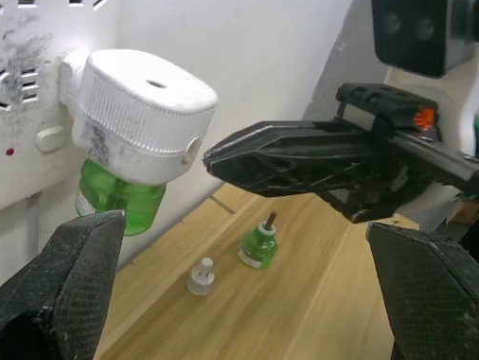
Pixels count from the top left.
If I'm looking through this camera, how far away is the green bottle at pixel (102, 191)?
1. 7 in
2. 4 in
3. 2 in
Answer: 1.
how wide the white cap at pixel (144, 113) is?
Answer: 2 in.
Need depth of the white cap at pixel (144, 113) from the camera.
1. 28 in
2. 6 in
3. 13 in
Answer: 2.
